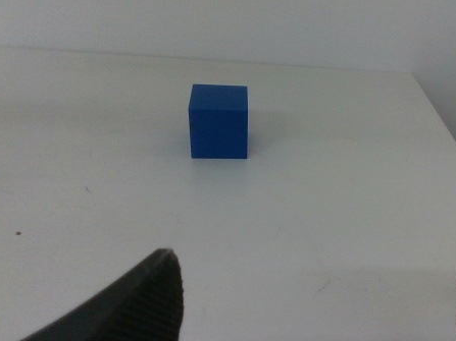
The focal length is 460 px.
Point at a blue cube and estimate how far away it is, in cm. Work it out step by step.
Position in the image: (219, 101)
Edge pixels: (190, 121), (247, 121)
Span in pixels = 247 - 190 = 57 px
True span ≈ 5.0 cm
Depth = focal length × true span / span in pixels = 460 × 5.0 / 57 = 40.4 cm
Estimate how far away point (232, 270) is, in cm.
31.1
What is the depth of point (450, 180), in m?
0.433
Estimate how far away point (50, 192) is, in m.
0.366
